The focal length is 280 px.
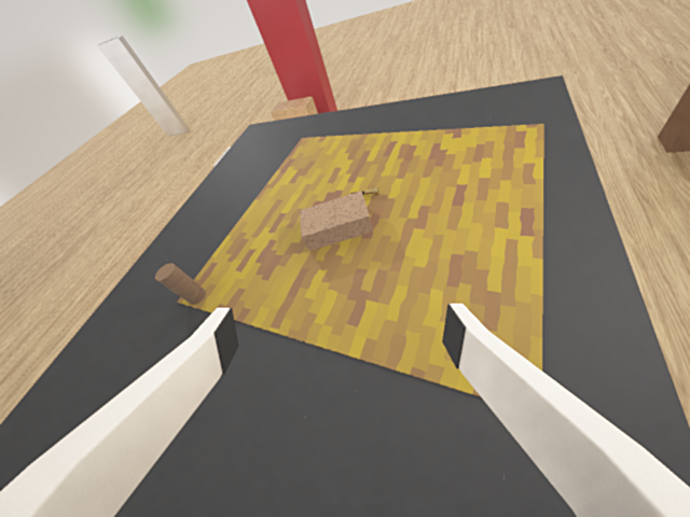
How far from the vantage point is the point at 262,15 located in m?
1.605

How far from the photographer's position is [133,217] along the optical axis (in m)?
2.080

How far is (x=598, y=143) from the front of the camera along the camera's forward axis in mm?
1284

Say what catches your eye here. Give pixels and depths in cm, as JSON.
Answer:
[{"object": "box", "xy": [334, 221], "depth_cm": 37.7}, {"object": "cylinder", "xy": [180, 283], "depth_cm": 36.5}]

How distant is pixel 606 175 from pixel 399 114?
3.749 ft

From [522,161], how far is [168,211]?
2.185 m

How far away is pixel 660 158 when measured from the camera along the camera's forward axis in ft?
3.758

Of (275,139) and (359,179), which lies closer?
(359,179)

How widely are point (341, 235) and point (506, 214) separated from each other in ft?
0.681

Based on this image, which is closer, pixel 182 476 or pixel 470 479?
pixel 470 479

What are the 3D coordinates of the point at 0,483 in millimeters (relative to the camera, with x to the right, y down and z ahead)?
(-382, 249, 313)

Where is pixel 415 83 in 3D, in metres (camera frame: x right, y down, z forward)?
(0.540, -1.340, 2.159)

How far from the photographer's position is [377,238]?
37.9cm

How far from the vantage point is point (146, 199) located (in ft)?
7.206

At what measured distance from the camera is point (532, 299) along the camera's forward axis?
0.276 metres

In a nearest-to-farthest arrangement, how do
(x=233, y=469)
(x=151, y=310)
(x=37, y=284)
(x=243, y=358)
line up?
(x=233, y=469), (x=243, y=358), (x=151, y=310), (x=37, y=284)

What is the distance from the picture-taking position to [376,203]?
0.424 metres

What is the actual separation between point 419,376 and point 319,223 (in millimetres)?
224
